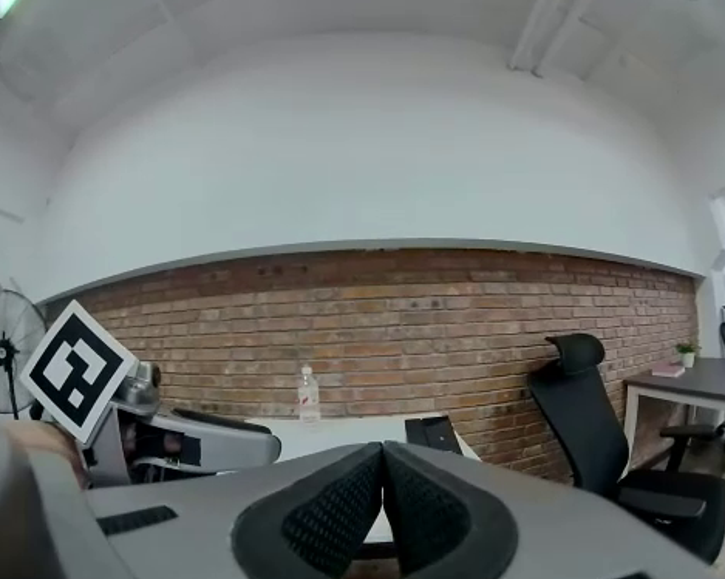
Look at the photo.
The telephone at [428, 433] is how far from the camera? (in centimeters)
48.2 cm.

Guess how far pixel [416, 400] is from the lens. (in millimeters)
857 mm.

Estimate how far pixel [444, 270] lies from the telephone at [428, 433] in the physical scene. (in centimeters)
68.5 cm.

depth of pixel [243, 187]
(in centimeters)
95.2 cm.

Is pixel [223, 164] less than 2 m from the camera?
Yep.

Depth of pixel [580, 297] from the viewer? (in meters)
0.928 m.

